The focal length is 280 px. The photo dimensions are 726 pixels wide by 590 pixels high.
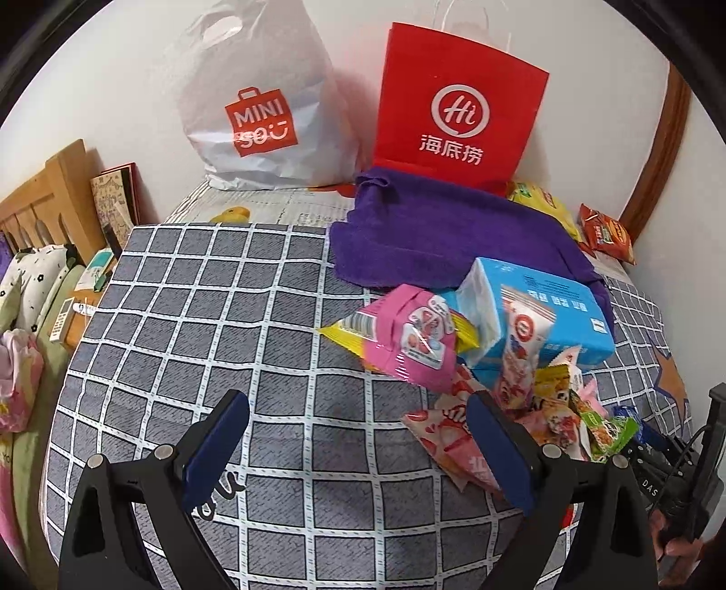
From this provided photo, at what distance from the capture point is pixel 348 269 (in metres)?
0.255

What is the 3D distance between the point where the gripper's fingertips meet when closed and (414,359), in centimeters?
4.2

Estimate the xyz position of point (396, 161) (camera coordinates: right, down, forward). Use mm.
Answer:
(58, -231, 371)

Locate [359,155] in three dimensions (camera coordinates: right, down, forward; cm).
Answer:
(0.1, -24.9, 38.5)

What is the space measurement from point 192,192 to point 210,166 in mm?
55

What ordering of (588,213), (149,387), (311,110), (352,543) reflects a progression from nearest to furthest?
(352,543)
(149,387)
(311,110)
(588,213)

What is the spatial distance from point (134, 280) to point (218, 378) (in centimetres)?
16.9

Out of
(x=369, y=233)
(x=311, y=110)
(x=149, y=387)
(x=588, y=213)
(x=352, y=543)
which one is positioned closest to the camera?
(x=352, y=543)

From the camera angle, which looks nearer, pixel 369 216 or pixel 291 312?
pixel 291 312

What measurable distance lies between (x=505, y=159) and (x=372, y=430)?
410 millimetres

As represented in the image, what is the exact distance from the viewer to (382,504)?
14.3cm

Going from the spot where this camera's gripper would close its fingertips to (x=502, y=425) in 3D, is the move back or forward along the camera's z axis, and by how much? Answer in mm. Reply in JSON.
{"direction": "back", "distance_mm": 51}

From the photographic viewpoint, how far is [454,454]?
0.157 meters

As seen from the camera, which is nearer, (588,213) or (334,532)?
(334,532)

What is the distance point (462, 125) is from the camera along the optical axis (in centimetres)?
30.8

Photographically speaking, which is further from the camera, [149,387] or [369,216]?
[369,216]

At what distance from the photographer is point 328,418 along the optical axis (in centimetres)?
17.9

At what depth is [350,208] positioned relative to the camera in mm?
355

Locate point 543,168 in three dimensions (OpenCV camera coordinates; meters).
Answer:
(0.387, -0.308, 0.429)

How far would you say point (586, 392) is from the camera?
0.179 metres

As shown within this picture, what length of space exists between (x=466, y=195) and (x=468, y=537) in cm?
42.5

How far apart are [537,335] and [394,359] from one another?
0.273 feet

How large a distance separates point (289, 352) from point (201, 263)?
0.473 ft

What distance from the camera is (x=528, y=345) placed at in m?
0.127

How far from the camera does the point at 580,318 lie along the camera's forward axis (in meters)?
0.193

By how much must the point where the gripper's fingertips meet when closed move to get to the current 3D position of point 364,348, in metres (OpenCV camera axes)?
(0.004, -0.013, 0.049)

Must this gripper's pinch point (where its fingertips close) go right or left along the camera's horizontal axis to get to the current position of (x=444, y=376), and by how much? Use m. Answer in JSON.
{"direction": "right", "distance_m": 0.047}
